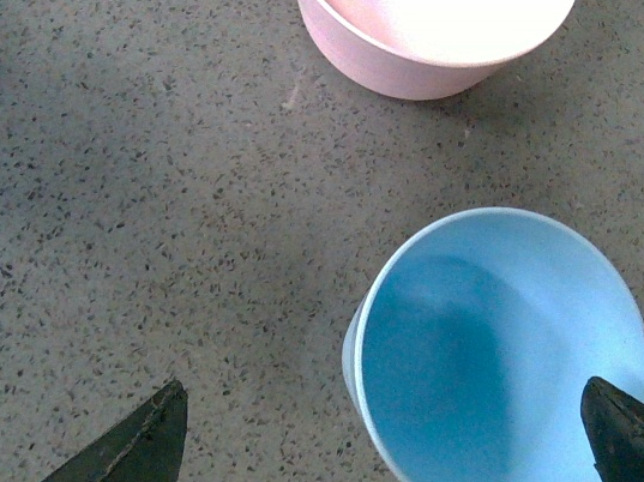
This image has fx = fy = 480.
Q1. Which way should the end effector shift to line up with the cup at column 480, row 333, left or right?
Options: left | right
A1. right

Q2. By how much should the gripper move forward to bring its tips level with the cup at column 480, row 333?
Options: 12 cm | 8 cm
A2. 8 cm

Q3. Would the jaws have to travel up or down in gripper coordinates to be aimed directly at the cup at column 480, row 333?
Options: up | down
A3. down

